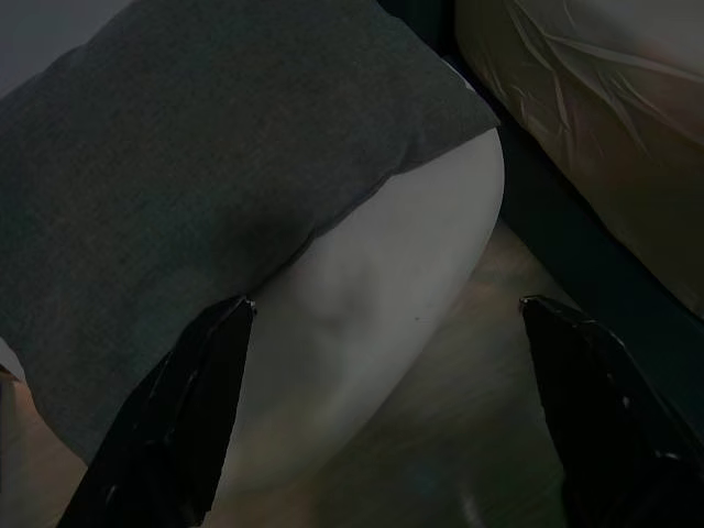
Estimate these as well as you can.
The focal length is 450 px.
Can you measure the spot at pixel (288, 404) to the spot at pixel (266, 87)? Report lengths in millimeters. Use a full sentence.
The 3D distance between the spot at pixel (288, 404) and the spot at pixel (266, 87) comes to 241 millimeters.
Which one is deeper in the image, the spot at pixel (327, 213) or the spot at pixel (690, 282)? Use a full sentence.
When the spot at pixel (690, 282) and the spot at pixel (327, 213) are compared by camera distance, the farther is the spot at pixel (690, 282).
Compute the norm of the vector from the spot at pixel (355, 364) to the spot at pixel (684, 461). Report lengths in millimeters. Use a full sentence.
The real-world distance between the spot at pixel (355, 364) and the spot at pixel (684, 461) is approximately 316 millimeters.
How far into the scene is the spot at pixel (288, 404), counting from the camera? Report lengths in millimeters. Use a full sentence.
From the viewpoint of this photo, the spot at pixel (288, 404) is 357 millimeters away.
Are the camera and the spot at pixel (266, 87) separated by more than 540 millimeters? (yes/no)
no
Length of the straight line joining the spot at pixel (690, 282) and the spot at pixel (327, 213)? Report lengths in millimeters. Use a full sentence.
Going straight from the spot at pixel (690, 282) to the spot at pixel (327, 213) covers 445 millimeters.
